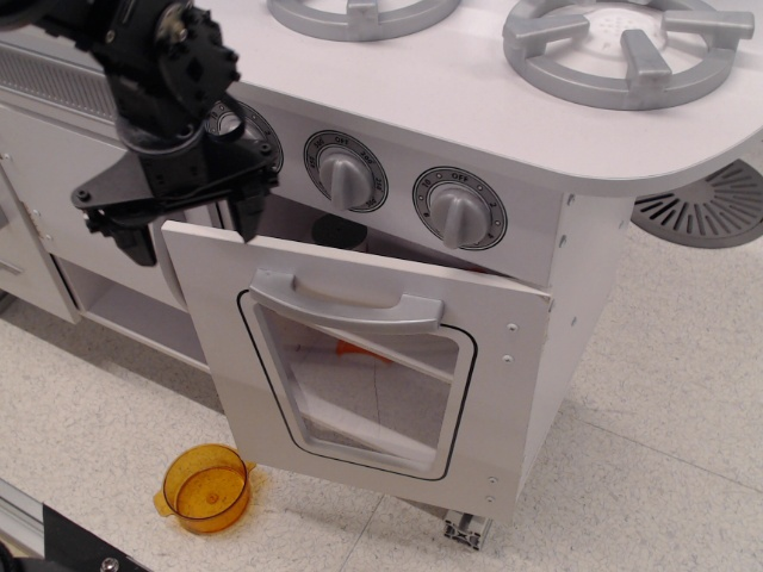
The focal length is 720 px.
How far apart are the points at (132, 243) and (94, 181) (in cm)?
3.8
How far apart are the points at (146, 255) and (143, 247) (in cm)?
1.0
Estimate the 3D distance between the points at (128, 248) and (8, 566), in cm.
17.4
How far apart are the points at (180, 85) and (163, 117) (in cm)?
2.4
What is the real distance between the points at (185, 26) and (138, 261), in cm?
16.6
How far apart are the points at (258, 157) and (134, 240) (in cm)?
7.8
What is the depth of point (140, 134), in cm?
32.0
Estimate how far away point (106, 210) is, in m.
0.365
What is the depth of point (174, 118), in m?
0.308
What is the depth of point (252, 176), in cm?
38.3
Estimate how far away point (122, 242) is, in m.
0.376
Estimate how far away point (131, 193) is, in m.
0.358
